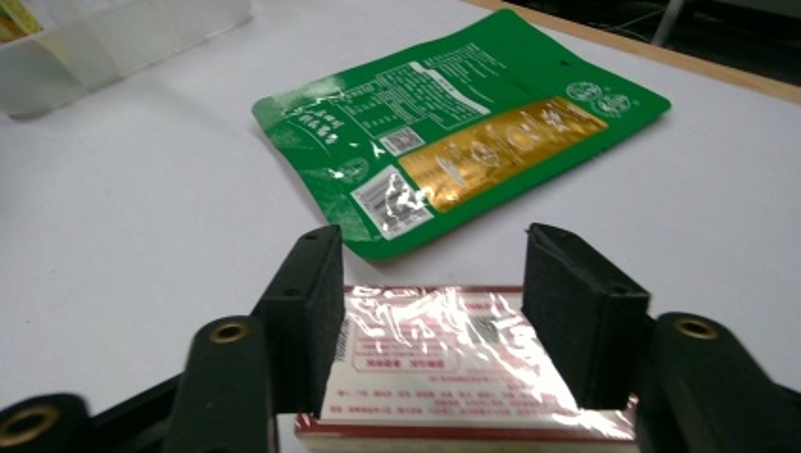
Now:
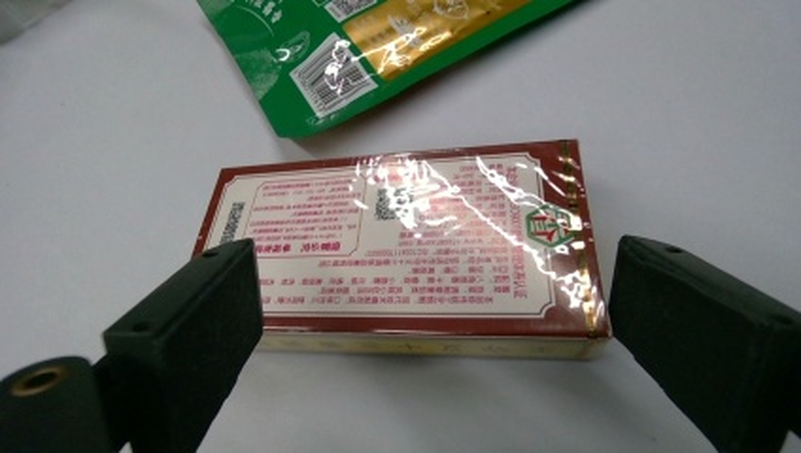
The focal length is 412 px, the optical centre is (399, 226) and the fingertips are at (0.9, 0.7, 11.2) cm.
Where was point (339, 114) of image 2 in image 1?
[403, 237]
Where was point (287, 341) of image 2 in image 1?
[397, 445]
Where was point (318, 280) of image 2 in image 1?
[430, 393]
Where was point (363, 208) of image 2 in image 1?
[458, 331]
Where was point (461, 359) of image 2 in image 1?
out of view
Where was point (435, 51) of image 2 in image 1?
[478, 192]
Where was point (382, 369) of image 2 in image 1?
out of view
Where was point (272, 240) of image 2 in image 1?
[383, 356]
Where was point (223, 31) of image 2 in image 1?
[280, 145]
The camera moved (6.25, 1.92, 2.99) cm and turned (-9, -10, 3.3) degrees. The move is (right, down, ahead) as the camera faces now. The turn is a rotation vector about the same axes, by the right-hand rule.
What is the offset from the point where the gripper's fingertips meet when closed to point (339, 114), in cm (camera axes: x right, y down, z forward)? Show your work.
Match in image 1: (403, 237)
Lens distortion: small
With the camera's turn undone = (403, 237) rotated by (9, 10, -3.3) degrees = (475, 169)
Parallax in x = 475 - 339 = 136 px
Pixels from centre = 475 - 399 = 76 px
Depth = (focal length * move right - pixels from centre * move ahead) / parallax = (412 * 6.25 - 76 * 2.99) / 136 = (2575 - 227.24) / 136 = 2347.76 / 136 = 17.3 cm
Right of the camera = (x - centre x) * depth / focal length = (339 - 399) * 17.3 / 412 = -2.5 cm
Down from the camera = (y - centre y) * depth / focal length = (114 - 226) * 17.3 / 412 = -4.7 cm
From the fingertips = (right, down, depth) - fingertips = (-2.5, -4.7, 17.3) - (0.9, 0.7, 11.2) = (-3.4, -5.4, 6.1) cm
Between the fingers? no
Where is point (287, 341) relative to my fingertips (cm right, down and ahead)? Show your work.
Match in image 1: (397, 445)
Lens distortion: small
With the camera's turn undone = (397, 445) rotated by (9, 10, -3.3) degrees = (478, 368)
Parallax in x = 478 - 287 = 191 px
Pixels from centre = 478 - 399 = 79 px
Depth = (focal length * move right - pixels from centre * move ahead) / parallax = (412 * 6.25 - 79 * 2.99) / 191 = (2575 - 236.21) / 191 = 2338.79 / 191 = 12.2 cm
Right of the camera = (x - centre x) * depth / focal length = (287 - 399) * 12.2 / 412 = -3.3 cm
Down from the camera = (y - centre y) * depth / focal length = (341 - 226) * 12.2 / 412 = 3.4 cm
From the fingertips = (right, down, depth) - fingertips = (-3.3, 3.4, 12.2) - (0.9, 0.7, 11.2) = (-4.2, 2.7, 1.0) cm
Between the fingers? no
